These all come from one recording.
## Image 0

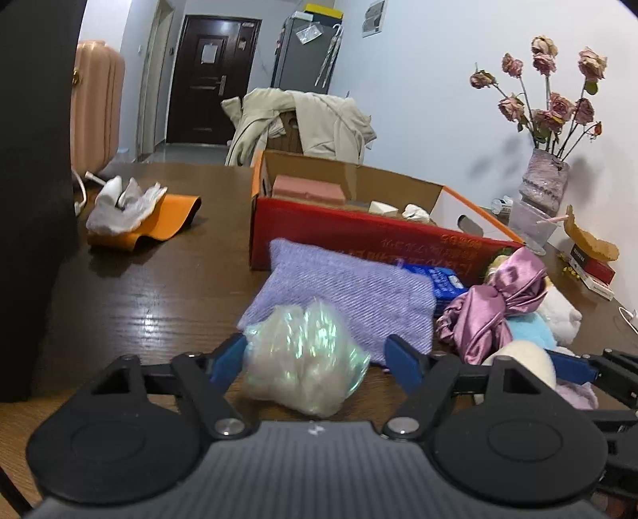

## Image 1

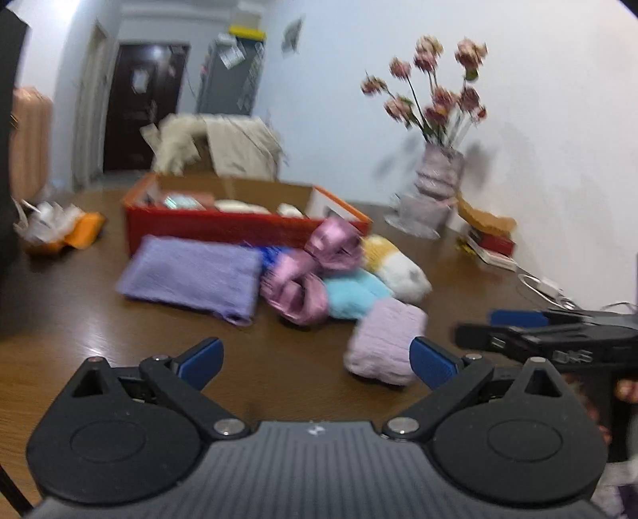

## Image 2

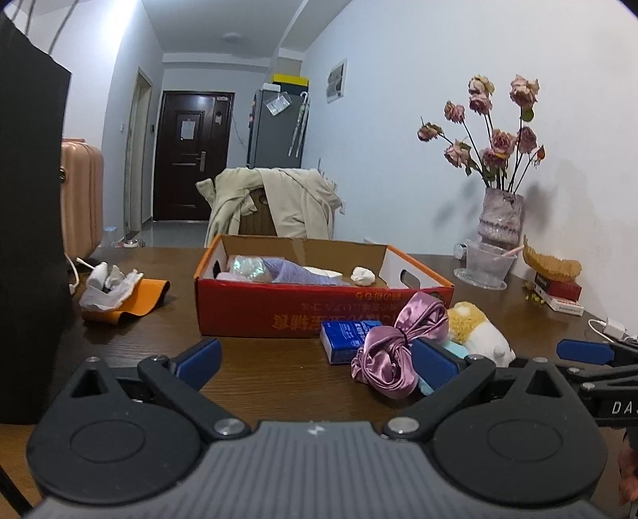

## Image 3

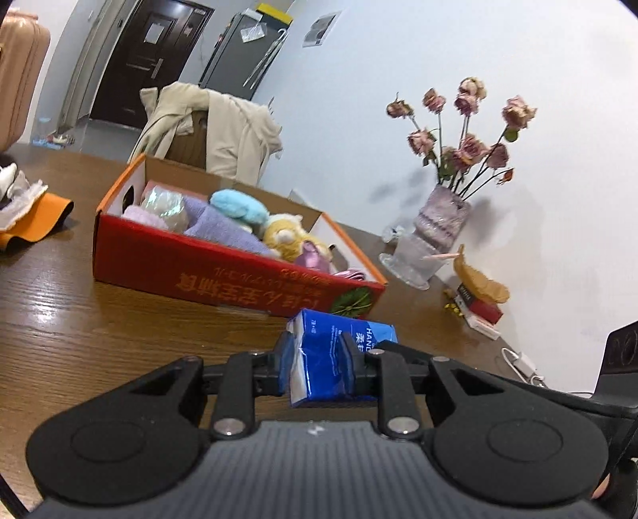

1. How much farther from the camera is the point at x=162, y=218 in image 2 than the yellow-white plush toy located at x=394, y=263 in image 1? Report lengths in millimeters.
3905mm
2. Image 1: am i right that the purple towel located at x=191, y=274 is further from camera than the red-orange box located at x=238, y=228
nope
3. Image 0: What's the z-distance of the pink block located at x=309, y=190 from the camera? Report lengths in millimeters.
408mm
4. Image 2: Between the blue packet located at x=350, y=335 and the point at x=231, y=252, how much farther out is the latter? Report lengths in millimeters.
200mm
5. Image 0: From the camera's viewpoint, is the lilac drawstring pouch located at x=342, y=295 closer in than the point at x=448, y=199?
yep
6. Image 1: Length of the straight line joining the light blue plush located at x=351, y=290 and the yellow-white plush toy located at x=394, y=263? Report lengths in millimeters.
84mm
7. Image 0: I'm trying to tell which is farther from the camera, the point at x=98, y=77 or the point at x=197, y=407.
the point at x=98, y=77
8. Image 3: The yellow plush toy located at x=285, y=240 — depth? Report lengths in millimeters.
410mm
